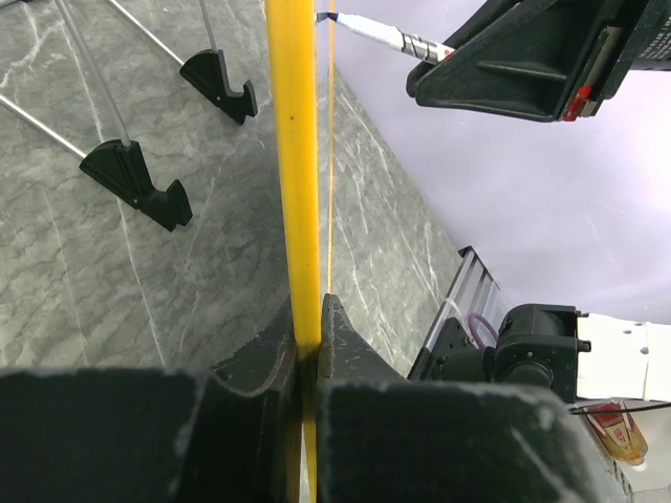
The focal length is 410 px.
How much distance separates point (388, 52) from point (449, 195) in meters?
0.233

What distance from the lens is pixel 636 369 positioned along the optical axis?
12.85 inches

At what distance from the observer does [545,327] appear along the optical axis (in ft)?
1.213

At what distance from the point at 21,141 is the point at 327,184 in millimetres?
281

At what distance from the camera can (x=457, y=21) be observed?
21.48 inches

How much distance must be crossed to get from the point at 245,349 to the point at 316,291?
21mm

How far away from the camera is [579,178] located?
1.841 ft

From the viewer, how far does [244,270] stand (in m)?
0.327

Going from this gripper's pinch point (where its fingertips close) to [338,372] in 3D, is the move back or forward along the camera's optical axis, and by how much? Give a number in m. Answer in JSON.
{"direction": "back", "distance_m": 0.072}

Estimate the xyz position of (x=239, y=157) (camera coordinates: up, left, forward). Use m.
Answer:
(0.089, 0.087, 0.376)

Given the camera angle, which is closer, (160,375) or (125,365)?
(160,375)

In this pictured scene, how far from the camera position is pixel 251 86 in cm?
37.4

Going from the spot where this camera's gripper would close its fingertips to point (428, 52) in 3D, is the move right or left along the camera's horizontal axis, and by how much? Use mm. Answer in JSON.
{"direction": "right", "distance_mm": 55}

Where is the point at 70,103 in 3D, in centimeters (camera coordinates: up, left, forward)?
(10.3, 18.0, 27.8)

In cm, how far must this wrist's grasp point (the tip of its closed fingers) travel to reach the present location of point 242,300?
17.8

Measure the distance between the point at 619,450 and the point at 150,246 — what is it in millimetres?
872

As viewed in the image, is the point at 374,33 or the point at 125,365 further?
the point at 125,365

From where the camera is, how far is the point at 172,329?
0.265 m

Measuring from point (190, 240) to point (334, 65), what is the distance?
16.52 inches

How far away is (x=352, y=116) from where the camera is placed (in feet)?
1.888

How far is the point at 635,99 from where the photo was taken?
1.619 feet

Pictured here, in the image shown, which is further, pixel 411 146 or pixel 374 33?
pixel 411 146

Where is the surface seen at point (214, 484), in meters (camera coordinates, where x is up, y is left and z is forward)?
(-0.023, 0.012, 0.040)

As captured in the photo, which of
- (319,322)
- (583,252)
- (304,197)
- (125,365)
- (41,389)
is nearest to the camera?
(41,389)

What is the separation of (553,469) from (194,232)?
1.001 feet

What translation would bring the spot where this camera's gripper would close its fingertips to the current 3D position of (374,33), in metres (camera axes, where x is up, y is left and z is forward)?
(0.125, -0.026, 0.048)

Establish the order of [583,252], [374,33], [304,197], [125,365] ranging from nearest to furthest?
[304,197] < [374,33] < [125,365] < [583,252]
